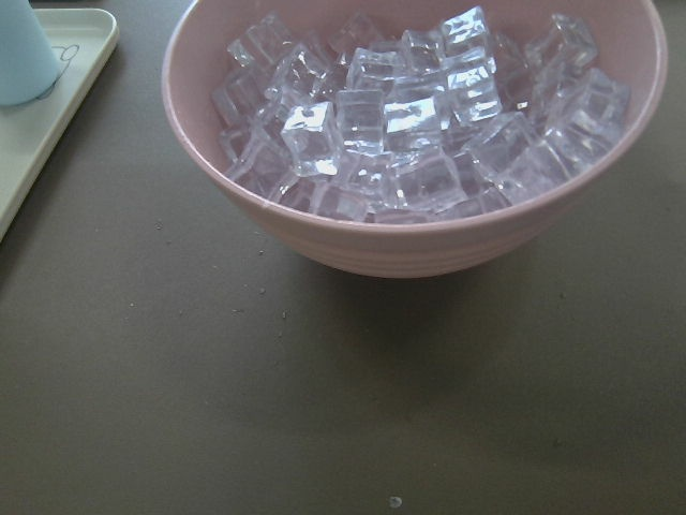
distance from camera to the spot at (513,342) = 0.249 m.
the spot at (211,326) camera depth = 0.264 m.
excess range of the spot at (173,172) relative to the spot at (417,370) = 0.076 m.
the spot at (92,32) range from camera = 0.392 m.
